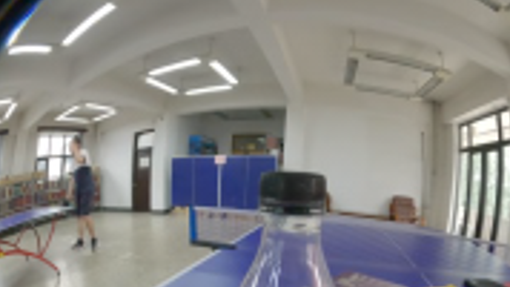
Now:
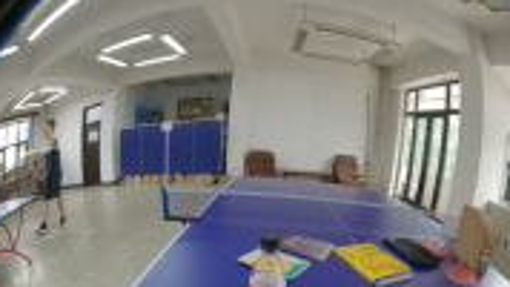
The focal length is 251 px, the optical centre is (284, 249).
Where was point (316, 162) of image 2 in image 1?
[373, 203]
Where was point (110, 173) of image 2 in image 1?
[161, 202]
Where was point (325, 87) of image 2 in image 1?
[379, 124]
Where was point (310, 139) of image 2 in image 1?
[367, 178]
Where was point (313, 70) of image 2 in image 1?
[367, 105]
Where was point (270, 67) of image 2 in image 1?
[324, 102]
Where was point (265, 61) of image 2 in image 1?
[318, 96]
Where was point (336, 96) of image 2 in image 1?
[391, 133]
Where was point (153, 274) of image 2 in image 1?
out of view
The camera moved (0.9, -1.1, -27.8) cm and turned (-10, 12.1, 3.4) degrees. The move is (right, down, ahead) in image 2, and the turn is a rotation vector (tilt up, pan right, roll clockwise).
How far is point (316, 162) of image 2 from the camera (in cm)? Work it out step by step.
Same point in image 1: (373, 203)
Lens distortion: too large to triangulate
Depth ≈ 618.6 cm
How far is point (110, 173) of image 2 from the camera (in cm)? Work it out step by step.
Same point in image 1: (161, 202)
Lens distortion: too large to triangulate
Depth ≈ 585.4 cm
